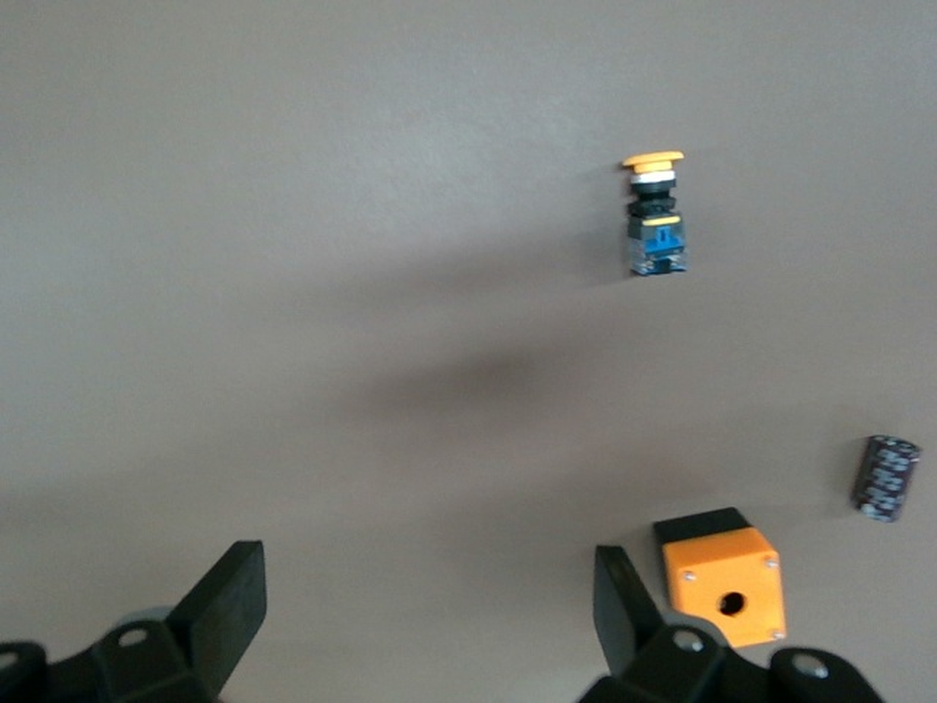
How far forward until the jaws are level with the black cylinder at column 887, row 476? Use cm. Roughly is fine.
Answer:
About 26 centimetres.
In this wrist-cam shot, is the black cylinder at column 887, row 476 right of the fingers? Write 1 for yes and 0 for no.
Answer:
1
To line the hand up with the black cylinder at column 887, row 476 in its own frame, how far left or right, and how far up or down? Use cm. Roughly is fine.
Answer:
Right 33 centimetres; down 7 centimetres.
